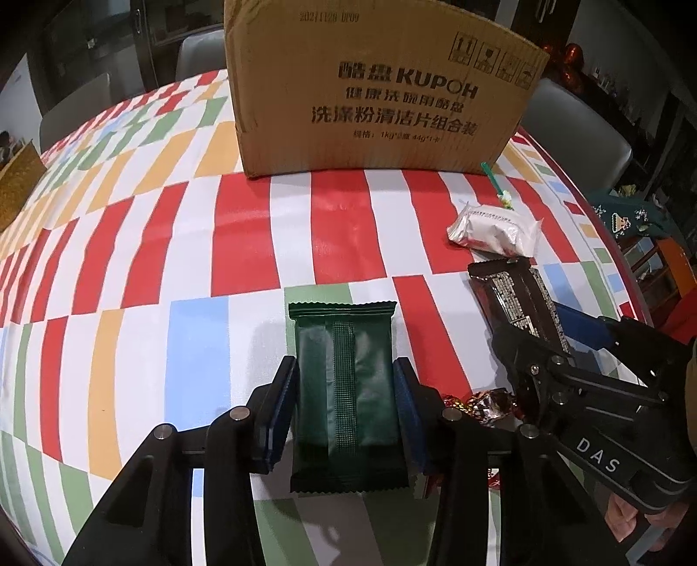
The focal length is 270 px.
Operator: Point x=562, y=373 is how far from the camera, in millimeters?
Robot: About 82 millimeters
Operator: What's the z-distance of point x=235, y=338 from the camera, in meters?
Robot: About 0.132 meters
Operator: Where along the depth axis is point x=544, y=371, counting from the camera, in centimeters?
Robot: About 9.2 centimeters
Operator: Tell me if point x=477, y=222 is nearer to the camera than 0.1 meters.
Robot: No
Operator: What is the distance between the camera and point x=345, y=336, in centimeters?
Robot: About 12.1 centimeters
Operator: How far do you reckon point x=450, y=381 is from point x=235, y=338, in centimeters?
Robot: About 11.8 centimeters
